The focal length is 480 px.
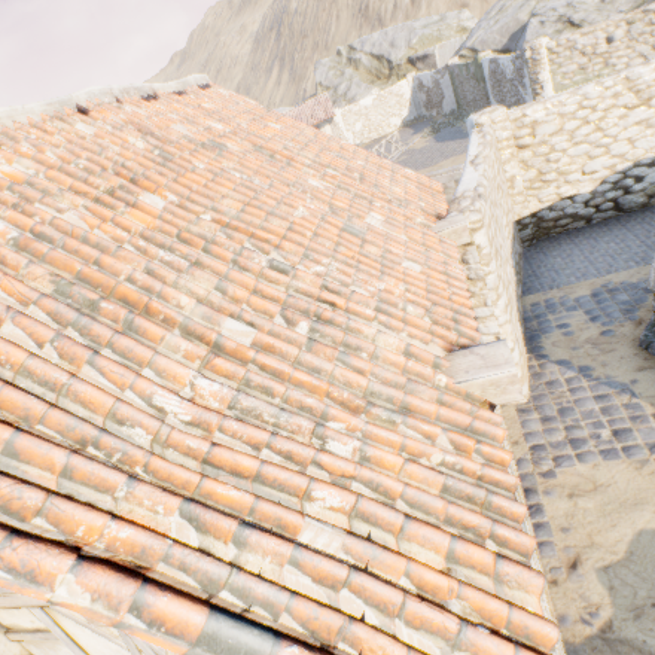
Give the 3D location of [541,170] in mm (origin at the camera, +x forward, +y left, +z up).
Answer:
(11030, -4700, 3510)

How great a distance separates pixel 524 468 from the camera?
6403 millimetres

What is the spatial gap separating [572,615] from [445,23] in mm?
42373

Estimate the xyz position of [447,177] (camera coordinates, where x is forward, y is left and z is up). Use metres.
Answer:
(20.27, -4.89, 6.25)

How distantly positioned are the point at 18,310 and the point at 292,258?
2021 mm

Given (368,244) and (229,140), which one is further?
(229,140)

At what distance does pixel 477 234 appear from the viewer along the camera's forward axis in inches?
244

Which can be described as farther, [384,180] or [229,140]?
[384,180]

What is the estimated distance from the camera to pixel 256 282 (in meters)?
3.22

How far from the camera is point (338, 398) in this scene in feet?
8.54

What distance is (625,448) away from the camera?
614 centimetres

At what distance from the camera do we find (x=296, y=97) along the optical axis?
2662 inches

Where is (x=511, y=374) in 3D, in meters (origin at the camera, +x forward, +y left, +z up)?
(3.15, -1.15, -0.30)

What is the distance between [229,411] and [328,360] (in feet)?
2.46

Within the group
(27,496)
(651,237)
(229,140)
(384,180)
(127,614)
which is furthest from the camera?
(651,237)

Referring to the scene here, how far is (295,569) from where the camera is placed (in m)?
1.75

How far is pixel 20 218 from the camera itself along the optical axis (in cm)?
269

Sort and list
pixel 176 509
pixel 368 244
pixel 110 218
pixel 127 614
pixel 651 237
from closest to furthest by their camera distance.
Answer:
pixel 127 614 → pixel 176 509 → pixel 110 218 → pixel 368 244 → pixel 651 237

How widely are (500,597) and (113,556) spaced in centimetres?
157

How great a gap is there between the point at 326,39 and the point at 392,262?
73.3m

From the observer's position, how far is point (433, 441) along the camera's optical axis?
2684 mm

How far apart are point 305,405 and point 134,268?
1309mm
